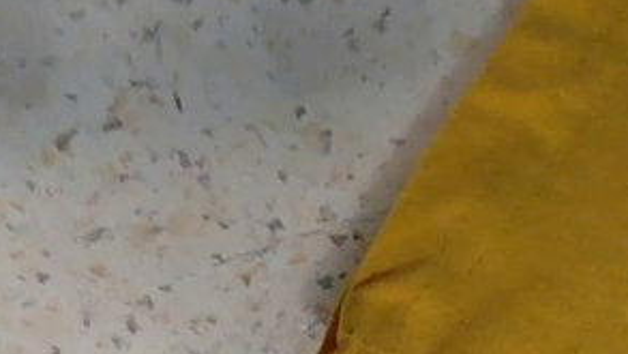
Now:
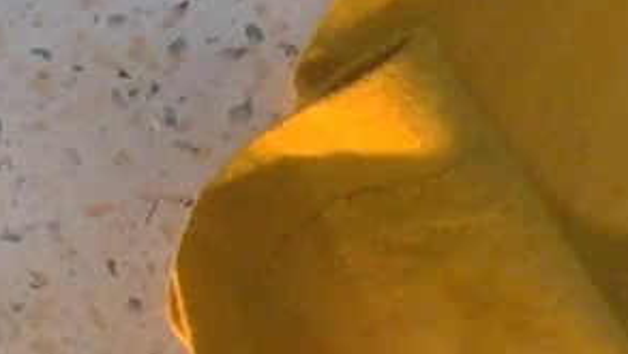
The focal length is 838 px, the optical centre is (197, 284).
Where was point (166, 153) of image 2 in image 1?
out of view
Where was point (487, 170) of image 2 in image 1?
out of view
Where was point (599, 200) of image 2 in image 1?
out of view
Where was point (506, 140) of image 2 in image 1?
out of view
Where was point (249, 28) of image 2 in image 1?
out of view
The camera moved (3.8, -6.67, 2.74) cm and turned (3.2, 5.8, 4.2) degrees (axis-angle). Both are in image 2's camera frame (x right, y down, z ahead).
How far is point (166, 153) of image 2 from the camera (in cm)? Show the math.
In image 1: out of view, so can't triangulate
Depth ≈ 11.1 cm
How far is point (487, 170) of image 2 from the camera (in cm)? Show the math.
In image 1: out of view, so can't triangulate
Depth ≈ 11.0 cm
